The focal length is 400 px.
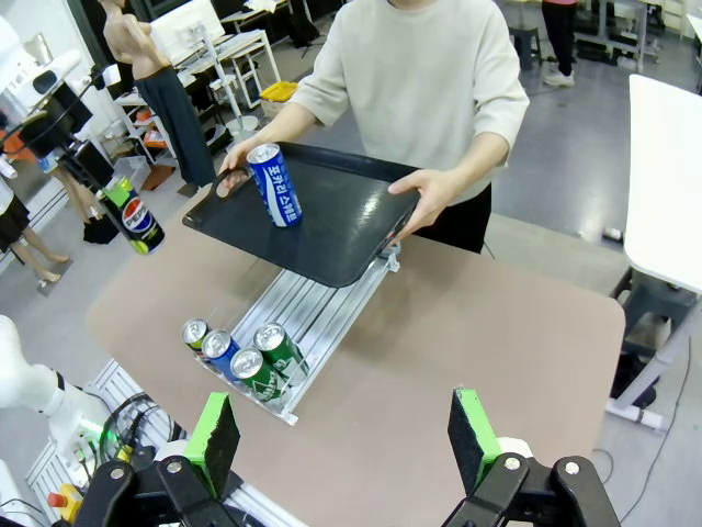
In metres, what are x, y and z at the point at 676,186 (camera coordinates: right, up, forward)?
(0.875, 0.229, 0.799)

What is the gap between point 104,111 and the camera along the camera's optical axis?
3434 millimetres

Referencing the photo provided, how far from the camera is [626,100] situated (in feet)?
8.625

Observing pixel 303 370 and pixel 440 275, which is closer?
pixel 303 370

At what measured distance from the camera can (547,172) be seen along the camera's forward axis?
2.222 meters

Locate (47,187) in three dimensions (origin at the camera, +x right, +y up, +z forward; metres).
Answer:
(-3.220, 0.888, 3.276)

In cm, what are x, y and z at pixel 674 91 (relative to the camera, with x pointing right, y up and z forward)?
(131.0, 72.9, 110.7)

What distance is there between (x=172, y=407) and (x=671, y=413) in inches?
72.13

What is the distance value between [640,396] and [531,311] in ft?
3.798

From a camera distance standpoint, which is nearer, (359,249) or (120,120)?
(359,249)

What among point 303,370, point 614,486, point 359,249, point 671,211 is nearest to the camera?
point 359,249

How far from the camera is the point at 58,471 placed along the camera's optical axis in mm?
776

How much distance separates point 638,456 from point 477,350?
1234 millimetres

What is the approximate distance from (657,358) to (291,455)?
130.3cm

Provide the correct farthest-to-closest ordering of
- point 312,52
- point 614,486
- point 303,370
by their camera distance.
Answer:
1. point 312,52
2. point 614,486
3. point 303,370

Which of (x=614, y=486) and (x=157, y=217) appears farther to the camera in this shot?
(x=157, y=217)

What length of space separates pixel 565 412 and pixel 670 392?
1327 mm

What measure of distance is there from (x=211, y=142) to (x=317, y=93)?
2.459 metres

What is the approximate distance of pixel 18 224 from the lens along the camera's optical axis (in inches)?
83.46

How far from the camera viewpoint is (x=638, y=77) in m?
1.211

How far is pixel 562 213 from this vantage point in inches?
78.30

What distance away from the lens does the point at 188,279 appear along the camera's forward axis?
92.2 centimetres

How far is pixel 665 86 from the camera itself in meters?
1.143
